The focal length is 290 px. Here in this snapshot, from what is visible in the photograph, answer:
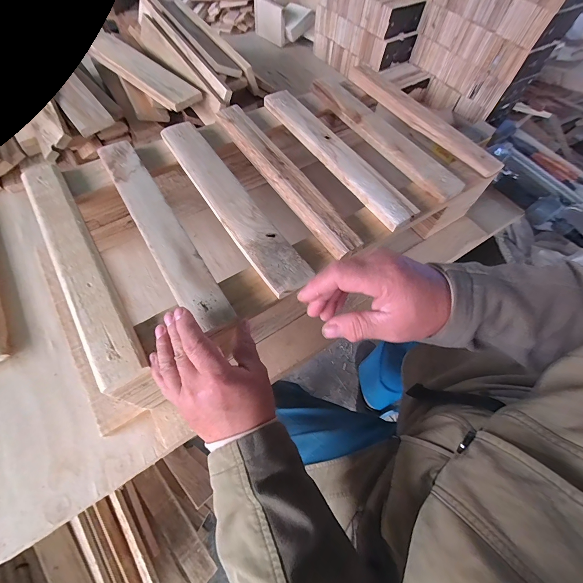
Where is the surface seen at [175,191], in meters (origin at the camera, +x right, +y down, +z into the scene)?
(-0.232, -0.200, 0.585)

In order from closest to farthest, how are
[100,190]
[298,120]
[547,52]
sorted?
[100,190], [298,120], [547,52]

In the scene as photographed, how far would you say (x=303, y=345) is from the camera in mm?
442

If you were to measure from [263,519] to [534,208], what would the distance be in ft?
2.436

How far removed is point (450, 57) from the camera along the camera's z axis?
0.694 metres

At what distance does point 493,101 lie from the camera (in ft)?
2.192

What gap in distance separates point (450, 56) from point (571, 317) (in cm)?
73.4

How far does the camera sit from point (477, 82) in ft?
2.227

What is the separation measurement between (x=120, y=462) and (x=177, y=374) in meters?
0.192

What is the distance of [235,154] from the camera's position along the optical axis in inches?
20.03

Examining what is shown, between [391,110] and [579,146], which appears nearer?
[391,110]

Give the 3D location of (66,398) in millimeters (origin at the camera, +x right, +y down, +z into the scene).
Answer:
(-314, 149, 408)

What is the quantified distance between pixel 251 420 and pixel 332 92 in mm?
573

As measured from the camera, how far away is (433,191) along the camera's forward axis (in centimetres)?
45.7

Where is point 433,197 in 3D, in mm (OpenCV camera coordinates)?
(222, -148, 458)

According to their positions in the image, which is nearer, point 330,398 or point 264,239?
point 264,239

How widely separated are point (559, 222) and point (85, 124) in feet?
3.036

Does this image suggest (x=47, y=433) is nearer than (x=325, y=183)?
Yes

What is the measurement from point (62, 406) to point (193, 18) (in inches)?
34.19

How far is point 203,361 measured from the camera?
0.274 meters

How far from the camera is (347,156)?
0.477m

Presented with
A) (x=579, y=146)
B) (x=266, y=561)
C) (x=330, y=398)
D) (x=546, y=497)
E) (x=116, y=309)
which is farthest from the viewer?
(x=579, y=146)

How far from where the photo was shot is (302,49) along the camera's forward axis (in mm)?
915
